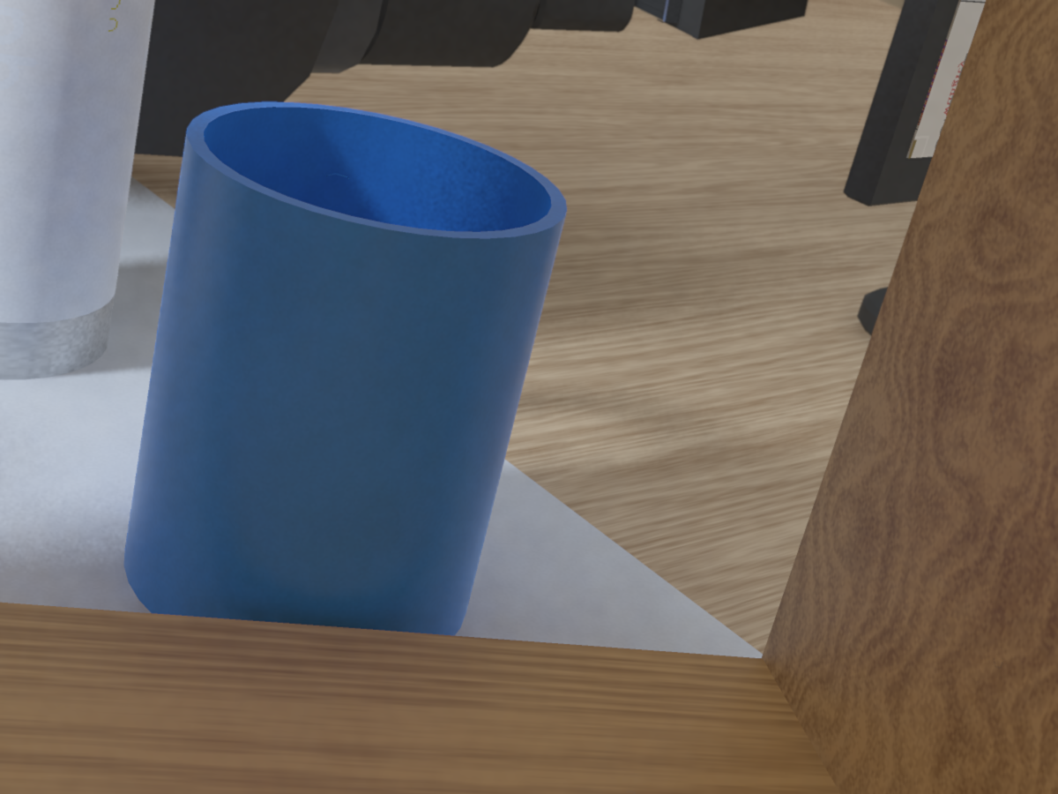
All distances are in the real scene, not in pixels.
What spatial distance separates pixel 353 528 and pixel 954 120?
0.128 m

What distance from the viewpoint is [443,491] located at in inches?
11.86

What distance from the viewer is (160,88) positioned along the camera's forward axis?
451mm

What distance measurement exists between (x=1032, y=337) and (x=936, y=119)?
0.468ft

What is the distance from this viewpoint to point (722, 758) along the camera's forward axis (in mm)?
288

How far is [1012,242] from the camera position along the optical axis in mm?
254

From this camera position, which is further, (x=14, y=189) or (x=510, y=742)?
(x=14, y=189)

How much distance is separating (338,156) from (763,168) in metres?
0.442

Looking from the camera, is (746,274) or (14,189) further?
(746,274)

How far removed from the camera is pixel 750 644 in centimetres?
35.6

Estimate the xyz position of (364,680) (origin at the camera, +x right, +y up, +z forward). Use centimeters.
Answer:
(-2.9, -5.0, 28.4)

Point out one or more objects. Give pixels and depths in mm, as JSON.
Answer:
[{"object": "mug", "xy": [335, 368], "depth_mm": 281}]

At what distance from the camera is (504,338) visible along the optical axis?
0.965 feet

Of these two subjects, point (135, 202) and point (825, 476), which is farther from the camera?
point (135, 202)

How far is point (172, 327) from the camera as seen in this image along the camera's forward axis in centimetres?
29.7

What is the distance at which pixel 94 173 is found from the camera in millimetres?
378

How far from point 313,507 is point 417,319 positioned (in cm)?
4.1

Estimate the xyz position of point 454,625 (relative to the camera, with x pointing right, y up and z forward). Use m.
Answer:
(-0.015, -0.046, 0.328)
